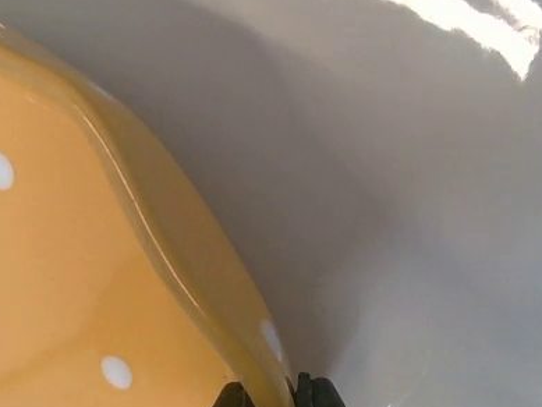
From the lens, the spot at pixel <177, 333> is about 5 inches away.
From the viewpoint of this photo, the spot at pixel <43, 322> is 5 inches away.
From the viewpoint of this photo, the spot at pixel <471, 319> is 4 inches away.
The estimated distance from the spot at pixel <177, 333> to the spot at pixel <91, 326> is 1 inch.
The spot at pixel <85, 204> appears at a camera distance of 5 inches.
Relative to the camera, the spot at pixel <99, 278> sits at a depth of 5 inches.
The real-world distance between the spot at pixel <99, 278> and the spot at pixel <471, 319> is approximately 3 inches.
